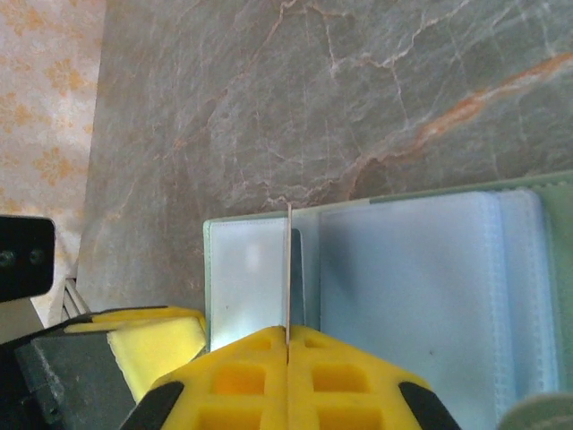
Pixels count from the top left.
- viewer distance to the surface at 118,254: 13.5 inches
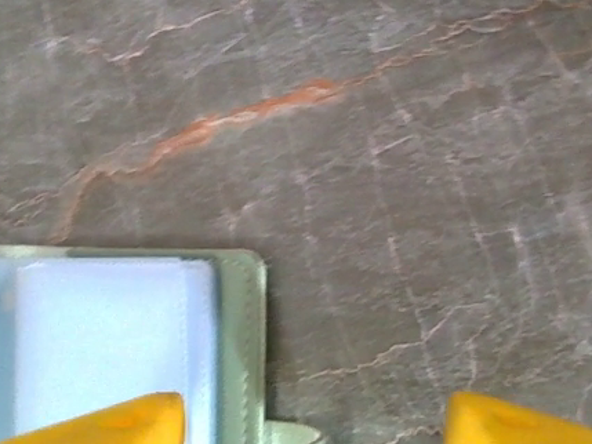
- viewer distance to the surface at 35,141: 6.3 inches
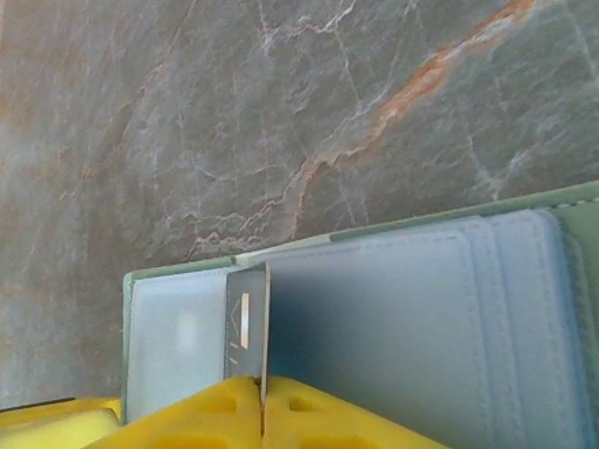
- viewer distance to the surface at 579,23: 3.1 inches
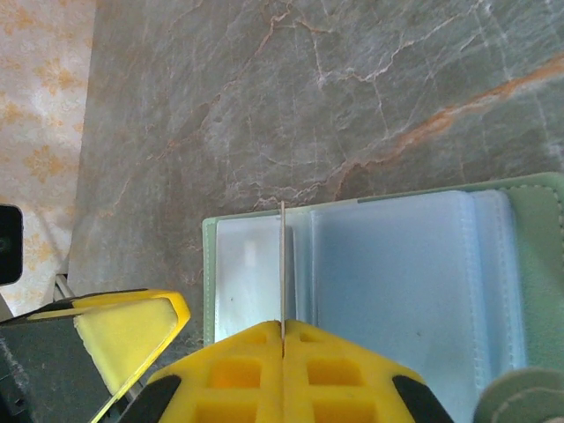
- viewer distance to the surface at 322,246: 4.7 inches
